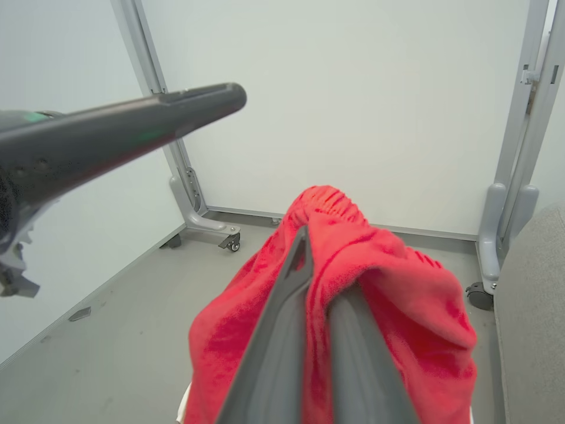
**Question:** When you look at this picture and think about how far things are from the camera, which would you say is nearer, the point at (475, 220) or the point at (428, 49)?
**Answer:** the point at (428, 49)

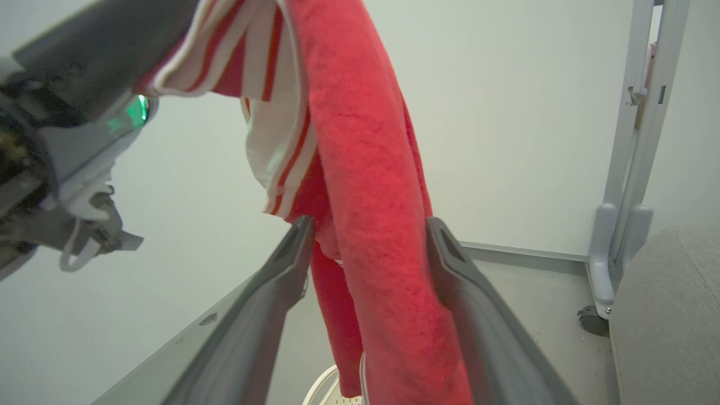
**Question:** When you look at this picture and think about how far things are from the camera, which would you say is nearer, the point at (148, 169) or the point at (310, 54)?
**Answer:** the point at (310, 54)

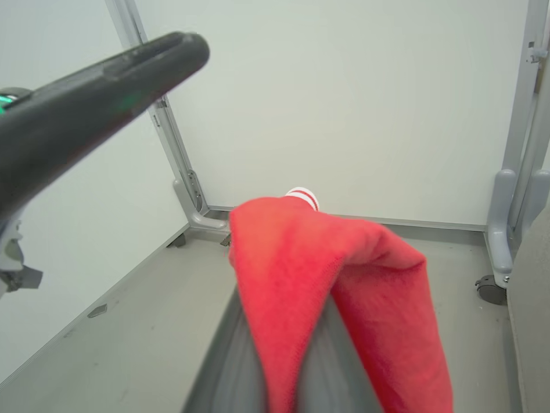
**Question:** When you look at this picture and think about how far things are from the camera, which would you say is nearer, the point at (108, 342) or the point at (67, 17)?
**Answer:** the point at (67, 17)

